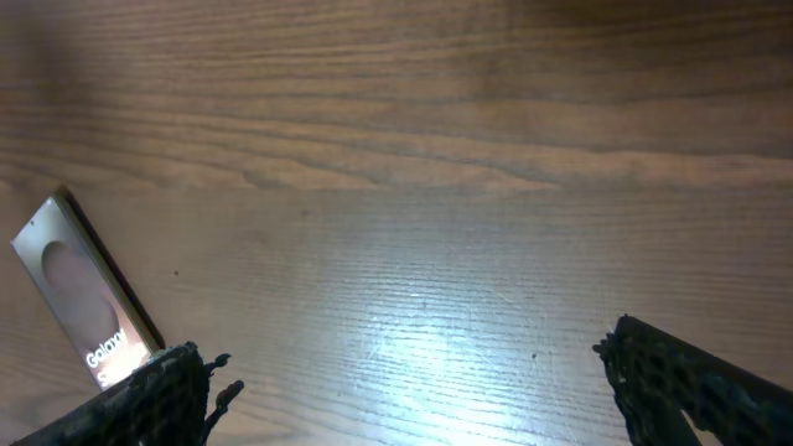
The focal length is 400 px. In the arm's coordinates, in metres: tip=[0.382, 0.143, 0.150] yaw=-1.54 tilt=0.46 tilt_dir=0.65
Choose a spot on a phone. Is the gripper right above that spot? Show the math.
Phone: at (108, 330)
Where the gripper would land: (465, 264)
Error right in the image ≈ -0.289 m
Error up in the image ≈ -0.068 m
Image right, in the arm's axes = (cos(yaw), sin(yaw)) = (cos(-1.54), sin(-1.54)) = (0.031, -1.000)
Image up, in the arm's axes = (-sin(yaw), cos(yaw)) = (1.000, 0.031)
Move = error right × image right + error up × image up = -0.289 × (0.031, -1.000) + (-0.068) × (1.000, 0.031) = (-0.077, 0.287) m
Goal = tip + move = (0.382, 0.143) + (-0.077, 0.287) = (0.305, 0.430) m
Distance to move = √((-0.077)² + 0.287²) = 0.297 m
Lined up (within 0.02 m)? 0.297 ≥ 0.02, so no
